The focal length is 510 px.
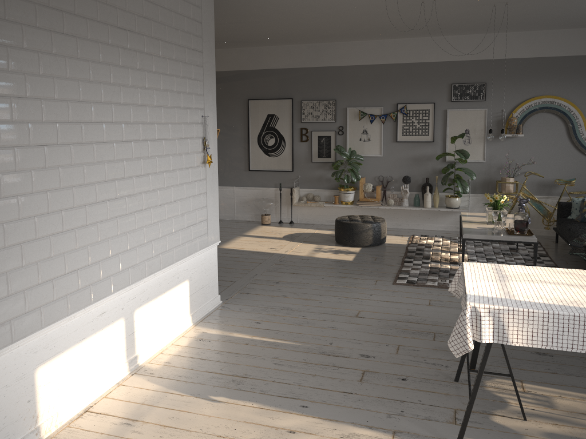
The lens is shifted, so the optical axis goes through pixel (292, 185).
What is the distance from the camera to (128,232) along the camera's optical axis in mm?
3364

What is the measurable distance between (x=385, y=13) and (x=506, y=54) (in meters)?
2.44

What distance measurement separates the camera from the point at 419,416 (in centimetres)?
288

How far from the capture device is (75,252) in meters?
2.88

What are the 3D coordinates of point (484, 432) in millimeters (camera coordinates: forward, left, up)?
(2721, -1029, -1335)

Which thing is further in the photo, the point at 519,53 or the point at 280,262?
the point at 519,53

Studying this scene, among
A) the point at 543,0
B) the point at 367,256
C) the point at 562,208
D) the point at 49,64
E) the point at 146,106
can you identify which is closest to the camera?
the point at 49,64

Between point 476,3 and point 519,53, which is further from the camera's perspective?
point 519,53

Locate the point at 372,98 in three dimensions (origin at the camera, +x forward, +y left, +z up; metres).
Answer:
(8.11, -1.27, 1.39)

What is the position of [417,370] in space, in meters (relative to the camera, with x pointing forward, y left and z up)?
(3.43, -0.84, -1.26)

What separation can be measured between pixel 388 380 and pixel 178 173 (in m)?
2.14

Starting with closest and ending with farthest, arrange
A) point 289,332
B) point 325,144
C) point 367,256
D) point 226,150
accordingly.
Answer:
point 289,332 → point 367,256 → point 325,144 → point 226,150

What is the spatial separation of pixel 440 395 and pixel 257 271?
3.02 metres

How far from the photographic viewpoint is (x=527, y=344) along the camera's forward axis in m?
2.39

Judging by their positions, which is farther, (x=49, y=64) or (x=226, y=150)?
(x=226, y=150)

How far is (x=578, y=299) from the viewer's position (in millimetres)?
2508

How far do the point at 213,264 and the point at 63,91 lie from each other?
7.62 ft

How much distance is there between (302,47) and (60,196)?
624cm

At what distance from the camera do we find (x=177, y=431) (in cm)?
276

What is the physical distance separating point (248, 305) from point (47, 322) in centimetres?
222

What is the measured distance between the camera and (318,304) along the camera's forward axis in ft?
15.4

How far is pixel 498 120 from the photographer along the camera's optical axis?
7.60 m

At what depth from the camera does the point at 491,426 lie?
2.78m
